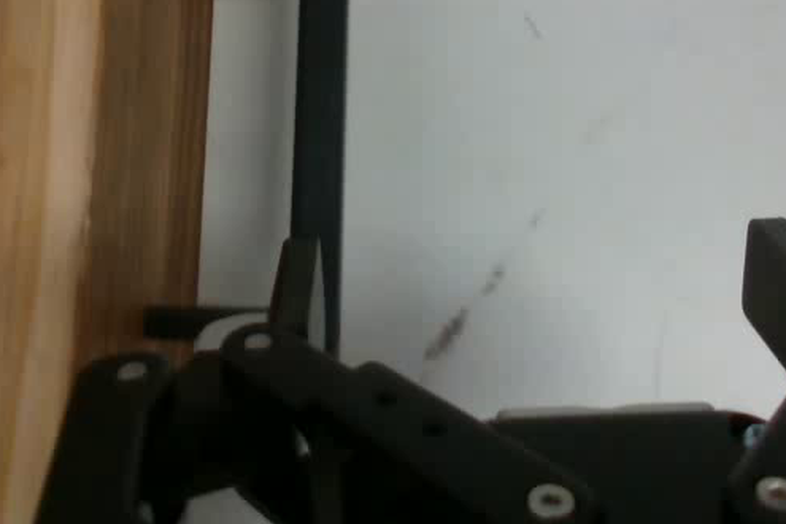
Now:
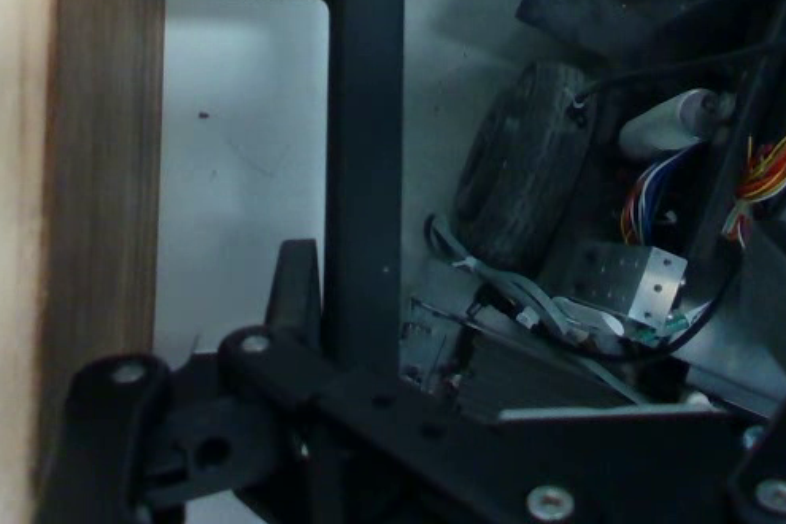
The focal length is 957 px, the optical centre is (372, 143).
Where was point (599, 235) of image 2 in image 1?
out of view
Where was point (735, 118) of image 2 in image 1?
out of view
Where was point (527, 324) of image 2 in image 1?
out of view
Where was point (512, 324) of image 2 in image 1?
out of view
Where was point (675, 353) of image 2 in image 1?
out of view
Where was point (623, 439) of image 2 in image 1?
on the gripper
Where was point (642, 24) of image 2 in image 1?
out of view
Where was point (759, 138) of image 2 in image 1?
out of view
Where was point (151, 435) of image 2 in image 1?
on the gripper
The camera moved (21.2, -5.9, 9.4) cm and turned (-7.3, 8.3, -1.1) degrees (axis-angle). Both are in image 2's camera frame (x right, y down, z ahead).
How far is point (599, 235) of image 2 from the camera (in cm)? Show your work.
In image 1: out of view, so can't triangulate
Depth by eye ≈ 64.4 cm
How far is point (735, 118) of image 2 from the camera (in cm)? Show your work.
In image 1: out of view, so can't triangulate
Depth by eye ≈ 53.2 cm
